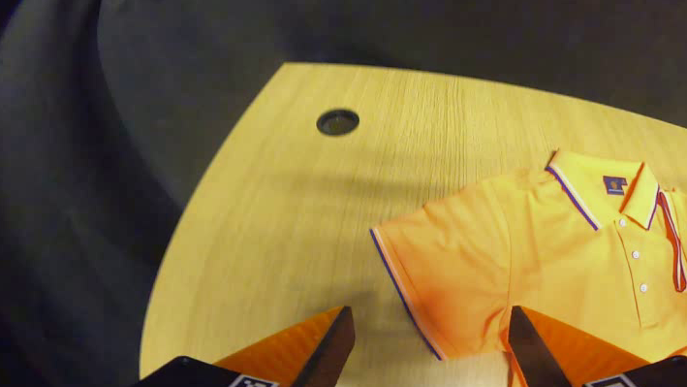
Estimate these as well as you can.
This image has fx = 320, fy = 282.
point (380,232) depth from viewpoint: 29.7 centimetres
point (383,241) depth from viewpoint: 29.1 centimetres
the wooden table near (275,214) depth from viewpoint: 32.7 centimetres
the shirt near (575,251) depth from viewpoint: 24.2 centimetres
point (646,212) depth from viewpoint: 24.4 centimetres
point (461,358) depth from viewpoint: 21.0 centimetres
